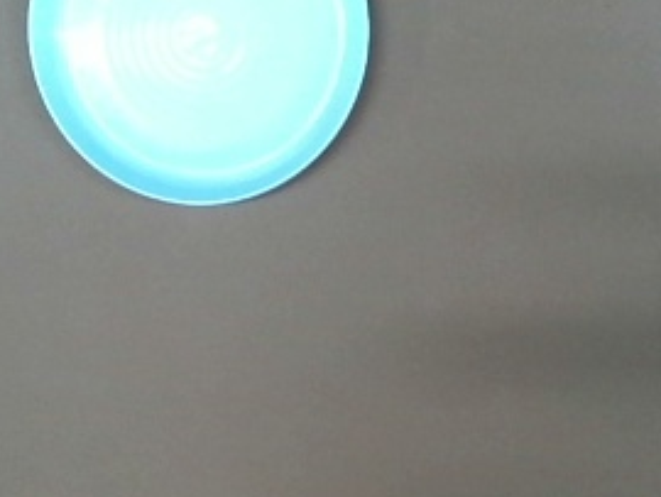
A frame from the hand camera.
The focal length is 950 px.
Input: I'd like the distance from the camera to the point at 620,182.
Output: 0.534 meters
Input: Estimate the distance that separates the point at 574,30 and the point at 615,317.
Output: 0.163 meters
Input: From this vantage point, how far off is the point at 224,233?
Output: 0.544 meters
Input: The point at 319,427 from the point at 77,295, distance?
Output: 0.162 meters
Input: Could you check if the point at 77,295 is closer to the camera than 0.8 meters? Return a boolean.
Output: true
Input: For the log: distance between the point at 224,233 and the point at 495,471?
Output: 0.212 meters
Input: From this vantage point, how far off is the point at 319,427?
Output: 0.559 meters
